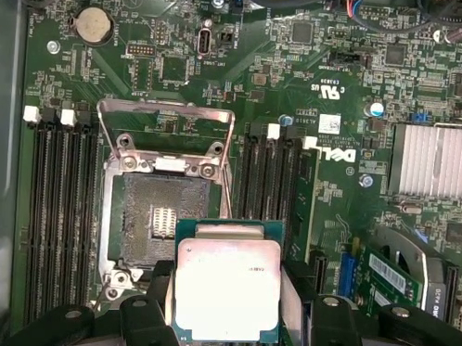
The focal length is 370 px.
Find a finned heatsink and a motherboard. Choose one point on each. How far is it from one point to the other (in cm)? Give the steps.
Finned heatsink: pixel (433, 157), depth ≈ 21.7 cm
Motherboard: pixel (398, 114), depth ≈ 22.6 cm
Offset in the image plane ≈ 3.1 cm
Depth offset = 22.6 - 21.7 = 0.9 cm
Straight-line distance = sqrt(offset in the image plane^2 + depth offset^2) = sqrt(3.1^2 + 0.9^2) = 3.2 cm
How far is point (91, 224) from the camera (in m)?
0.223
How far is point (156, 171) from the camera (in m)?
0.219
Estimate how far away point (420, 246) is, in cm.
17.0
